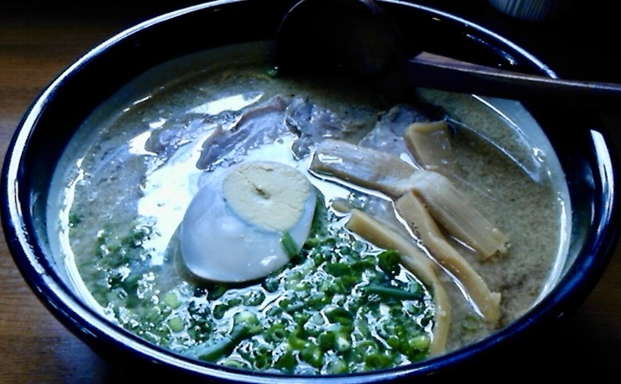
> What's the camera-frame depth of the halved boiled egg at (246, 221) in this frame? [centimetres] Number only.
33.1
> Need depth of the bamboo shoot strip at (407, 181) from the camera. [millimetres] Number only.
352
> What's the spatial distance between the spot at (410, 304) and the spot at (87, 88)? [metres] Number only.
0.144
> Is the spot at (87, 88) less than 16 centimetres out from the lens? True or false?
False
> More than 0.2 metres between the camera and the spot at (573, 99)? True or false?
True
